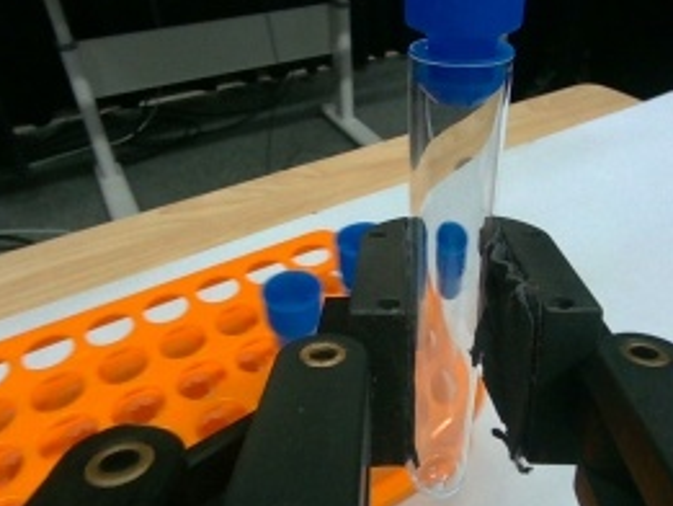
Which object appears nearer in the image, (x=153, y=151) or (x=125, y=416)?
(x=125, y=416)

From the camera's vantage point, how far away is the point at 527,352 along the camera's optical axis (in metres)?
0.074

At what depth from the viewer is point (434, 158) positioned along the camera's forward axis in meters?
0.069

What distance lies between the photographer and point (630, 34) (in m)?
1.138

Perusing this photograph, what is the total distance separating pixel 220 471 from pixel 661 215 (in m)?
0.376

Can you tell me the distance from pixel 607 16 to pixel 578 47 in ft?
0.377

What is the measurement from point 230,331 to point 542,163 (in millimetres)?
292

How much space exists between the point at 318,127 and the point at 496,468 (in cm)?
177.3

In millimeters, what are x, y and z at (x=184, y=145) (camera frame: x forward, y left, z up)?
(1851, 481, 343)

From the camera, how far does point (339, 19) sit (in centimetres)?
167.4

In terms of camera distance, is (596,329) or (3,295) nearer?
(596,329)

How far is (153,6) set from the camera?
1.734 metres

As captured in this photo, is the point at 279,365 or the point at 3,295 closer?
the point at 279,365

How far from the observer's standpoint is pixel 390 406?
83mm

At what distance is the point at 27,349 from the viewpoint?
0.751 feet

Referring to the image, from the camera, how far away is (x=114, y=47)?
5.000 ft

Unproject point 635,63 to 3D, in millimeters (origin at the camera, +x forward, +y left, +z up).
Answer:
(1145, -648, 412)
